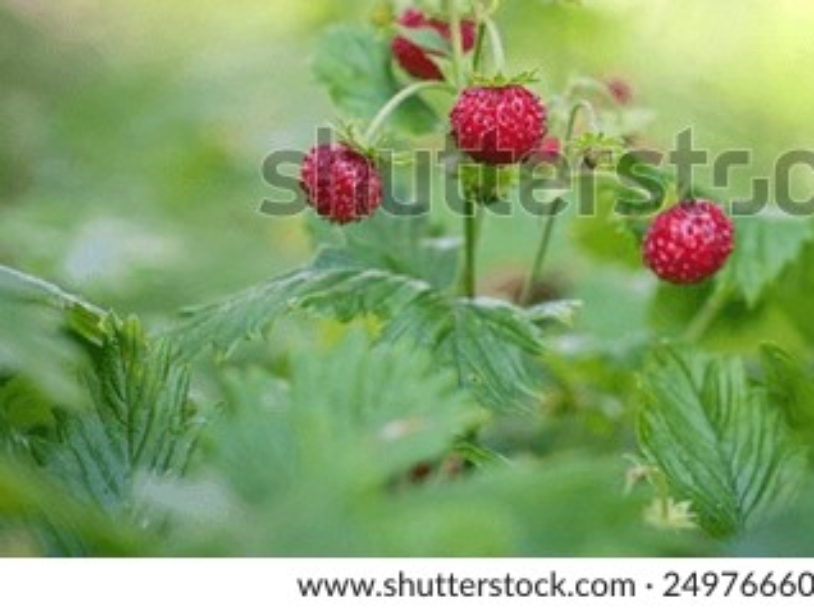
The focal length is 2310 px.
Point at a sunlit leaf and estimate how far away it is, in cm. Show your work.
Position in the image: (715, 438)
Opposite edges: (659, 354), (764, 505)
Span in pixels = √((764 - 659)² + (505 - 354)²) = 184 px
True span ≈ 2.3 cm
Depth = focal length · true span / span in pixels = 2310 · 2.3 / 184 = 28.9 cm
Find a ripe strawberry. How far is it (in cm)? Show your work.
Position in the image: (497, 124)
Opposite edges: (451, 124), (546, 124)
Span in pixels = 546 - 451 = 95 px
True span ≈ 1.2 cm
Depth = focal length · true span / span in pixels = 2310 · 1.2 / 95 = 29.2 cm
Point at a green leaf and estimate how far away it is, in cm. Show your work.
Position in the image: (339, 420)
Opposite edges: (211, 451), (464, 392)
Span in pixels = √((464 - 211)² + (451 - 392)²) = 260 px
True span ≈ 2.7 cm
Depth = focal length · true span / span in pixels = 2310 · 2.7 / 260 = 24.0 cm
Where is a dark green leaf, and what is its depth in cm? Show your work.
Position in the image: (295, 295)
Opposite edges: (167, 333), (423, 282)
Span in pixels = √((423 - 167)² + (333 - 282)²) = 261 px
True span ≈ 3.5 cm
Depth = focal length · true span / span in pixels = 2310 · 3.5 / 261 = 31.0 cm
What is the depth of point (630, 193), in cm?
32.4
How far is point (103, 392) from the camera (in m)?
0.277
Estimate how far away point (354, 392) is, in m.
0.244
